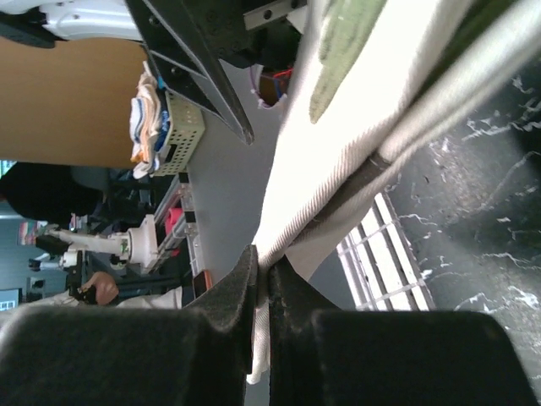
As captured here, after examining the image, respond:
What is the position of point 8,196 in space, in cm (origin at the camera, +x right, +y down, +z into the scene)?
(-178.4, -6.8, 222.2)

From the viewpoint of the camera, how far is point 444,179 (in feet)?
1.013

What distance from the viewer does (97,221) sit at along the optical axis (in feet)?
8.855

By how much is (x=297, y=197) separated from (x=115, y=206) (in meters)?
2.940

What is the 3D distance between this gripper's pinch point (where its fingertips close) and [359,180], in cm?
5.9

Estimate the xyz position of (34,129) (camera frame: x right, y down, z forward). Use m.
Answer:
(-0.796, -0.258, 1.102)

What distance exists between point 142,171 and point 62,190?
1.918m

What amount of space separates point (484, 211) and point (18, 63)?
1.138 metres

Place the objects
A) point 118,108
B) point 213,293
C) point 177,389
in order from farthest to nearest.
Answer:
point 118,108, point 213,293, point 177,389

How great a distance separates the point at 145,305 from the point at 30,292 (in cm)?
202.5

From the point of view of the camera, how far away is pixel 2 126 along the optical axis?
3.492 feet

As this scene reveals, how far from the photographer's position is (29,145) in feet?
3.808

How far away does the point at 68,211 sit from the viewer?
239.8 centimetres

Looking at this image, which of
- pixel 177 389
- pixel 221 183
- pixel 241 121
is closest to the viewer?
pixel 177 389

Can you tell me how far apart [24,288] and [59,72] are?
2.339 meters

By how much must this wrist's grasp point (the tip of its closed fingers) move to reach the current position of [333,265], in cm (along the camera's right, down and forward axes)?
(8.3, 5.6, 27.7)

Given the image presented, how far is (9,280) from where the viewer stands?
2964 mm

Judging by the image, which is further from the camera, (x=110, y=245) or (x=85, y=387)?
(x=110, y=245)

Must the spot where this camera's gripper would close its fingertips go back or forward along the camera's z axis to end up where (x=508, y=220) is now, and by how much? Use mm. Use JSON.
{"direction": "forward", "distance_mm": 115}

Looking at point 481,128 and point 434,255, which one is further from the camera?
point 434,255

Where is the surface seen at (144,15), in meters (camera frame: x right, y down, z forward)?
(-0.064, -0.098, 0.168)

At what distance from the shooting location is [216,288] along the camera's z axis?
0.299 ft

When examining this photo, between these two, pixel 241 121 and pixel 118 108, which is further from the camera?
pixel 118 108

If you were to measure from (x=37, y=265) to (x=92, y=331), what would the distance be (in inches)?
141.58

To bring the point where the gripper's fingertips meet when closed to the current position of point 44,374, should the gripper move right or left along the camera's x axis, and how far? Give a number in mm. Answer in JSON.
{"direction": "left", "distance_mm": 18}

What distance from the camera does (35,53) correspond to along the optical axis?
0.876m

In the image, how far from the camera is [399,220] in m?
0.349
